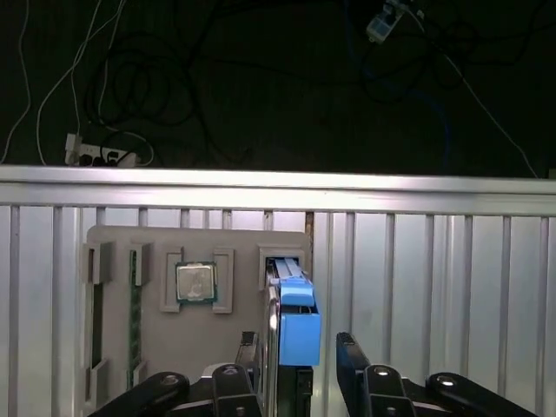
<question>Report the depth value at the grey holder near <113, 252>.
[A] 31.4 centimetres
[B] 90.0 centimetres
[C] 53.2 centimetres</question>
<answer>A</answer>
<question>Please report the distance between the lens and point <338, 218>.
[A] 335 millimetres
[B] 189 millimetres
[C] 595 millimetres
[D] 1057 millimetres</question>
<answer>A</answer>
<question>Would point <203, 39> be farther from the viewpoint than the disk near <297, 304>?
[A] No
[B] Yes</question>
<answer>B</answer>
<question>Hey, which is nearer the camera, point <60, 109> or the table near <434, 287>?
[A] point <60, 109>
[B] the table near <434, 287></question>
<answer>B</answer>
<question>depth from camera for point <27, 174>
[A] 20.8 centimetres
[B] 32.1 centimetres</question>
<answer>B</answer>
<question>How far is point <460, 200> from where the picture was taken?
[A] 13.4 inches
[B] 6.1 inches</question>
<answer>A</answer>
